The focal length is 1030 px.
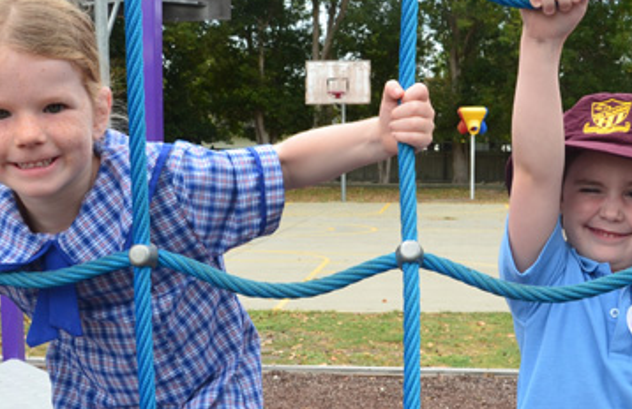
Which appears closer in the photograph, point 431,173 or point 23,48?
point 23,48

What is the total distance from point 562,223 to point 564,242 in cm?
8

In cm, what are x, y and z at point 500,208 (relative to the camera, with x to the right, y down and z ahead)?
(297, 7, 1646)

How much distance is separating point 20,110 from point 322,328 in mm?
4564

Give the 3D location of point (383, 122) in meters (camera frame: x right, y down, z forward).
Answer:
(0.09, -0.10, 1.30)

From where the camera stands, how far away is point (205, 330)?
1473 mm

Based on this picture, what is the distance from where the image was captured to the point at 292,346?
532 centimetres

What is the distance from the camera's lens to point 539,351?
1490mm

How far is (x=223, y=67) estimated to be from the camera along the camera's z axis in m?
24.8

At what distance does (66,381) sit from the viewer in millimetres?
1506

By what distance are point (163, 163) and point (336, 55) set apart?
2388 cm

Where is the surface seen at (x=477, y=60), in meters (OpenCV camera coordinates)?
(3.88, -3.43, 24.81)

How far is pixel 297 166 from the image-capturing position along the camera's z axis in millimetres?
1437

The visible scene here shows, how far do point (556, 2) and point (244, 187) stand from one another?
48cm

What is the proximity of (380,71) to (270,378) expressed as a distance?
2134cm

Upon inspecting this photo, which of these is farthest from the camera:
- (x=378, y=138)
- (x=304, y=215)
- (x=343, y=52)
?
(x=343, y=52)

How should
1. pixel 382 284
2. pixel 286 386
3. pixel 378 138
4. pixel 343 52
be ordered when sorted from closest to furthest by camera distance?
pixel 378 138
pixel 286 386
pixel 382 284
pixel 343 52

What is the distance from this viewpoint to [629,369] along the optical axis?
1.43m

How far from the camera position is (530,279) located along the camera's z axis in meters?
1.48

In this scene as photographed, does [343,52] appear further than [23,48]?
Yes

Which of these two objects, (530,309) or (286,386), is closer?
(530,309)

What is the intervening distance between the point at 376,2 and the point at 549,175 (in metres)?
23.9

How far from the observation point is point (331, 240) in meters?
10.8
